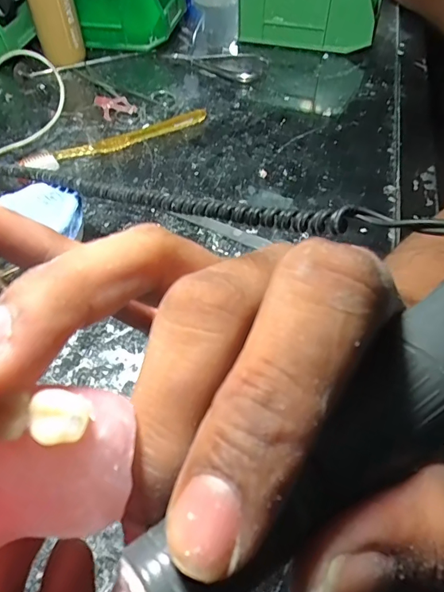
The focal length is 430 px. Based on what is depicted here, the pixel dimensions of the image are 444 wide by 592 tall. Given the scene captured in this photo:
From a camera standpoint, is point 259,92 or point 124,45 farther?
point 124,45

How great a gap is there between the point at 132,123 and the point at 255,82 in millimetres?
152

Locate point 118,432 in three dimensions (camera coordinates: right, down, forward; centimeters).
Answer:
(-1.7, 2.3, 7.2)

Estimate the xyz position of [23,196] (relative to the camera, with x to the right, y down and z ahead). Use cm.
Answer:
(-14.2, -7.1, 30.4)

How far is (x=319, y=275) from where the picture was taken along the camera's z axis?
71 millimetres

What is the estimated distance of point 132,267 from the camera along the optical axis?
0.299 feet

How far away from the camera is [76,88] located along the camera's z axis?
18.97 inches

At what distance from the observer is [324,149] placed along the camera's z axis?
1.315ft

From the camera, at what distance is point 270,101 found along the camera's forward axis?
454 millimetres

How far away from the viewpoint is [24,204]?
1.000 ft

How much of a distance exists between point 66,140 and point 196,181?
145mm

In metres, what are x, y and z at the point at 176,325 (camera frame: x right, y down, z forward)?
(-0.009, 0.006, 0.081)

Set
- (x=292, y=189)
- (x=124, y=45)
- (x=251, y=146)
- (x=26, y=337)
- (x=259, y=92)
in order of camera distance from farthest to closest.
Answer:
(x=124, y=45) > (x=259, y=92) > (x=251, y=146) > (x=292, y=189) > (x=26, y=337)

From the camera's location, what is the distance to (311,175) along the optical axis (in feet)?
1.242

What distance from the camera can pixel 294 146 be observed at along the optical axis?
407 millimetres

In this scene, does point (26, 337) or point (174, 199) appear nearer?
point (26, 337)

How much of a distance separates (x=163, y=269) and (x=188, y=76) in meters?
0.471

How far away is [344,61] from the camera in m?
0.519

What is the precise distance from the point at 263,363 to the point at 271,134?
39.0cm

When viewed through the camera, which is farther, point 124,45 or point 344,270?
point 124,45

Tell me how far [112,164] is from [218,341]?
0.352 m

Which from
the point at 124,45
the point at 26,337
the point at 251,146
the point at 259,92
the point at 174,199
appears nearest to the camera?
the point at 26,337

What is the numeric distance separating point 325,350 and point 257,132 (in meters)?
0.393
